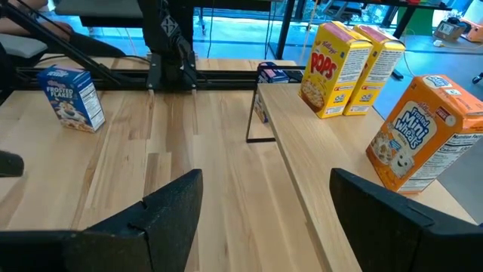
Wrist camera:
Is the yellow box at pixel column 341, row 47 narrow enough to fit in the gripper, which opens to 140 mm? Yes or no?

yes

The yellow box at pixel column 341, row 47 stays put; to reach it, must the blue box at pixel column 274, row 75 move farther from the camera or closer to it?

closer

Left or right: in which direction does the yellow box at pixel column 341, row 47 need to move to be horizontally centred, with the camera kept still?

left

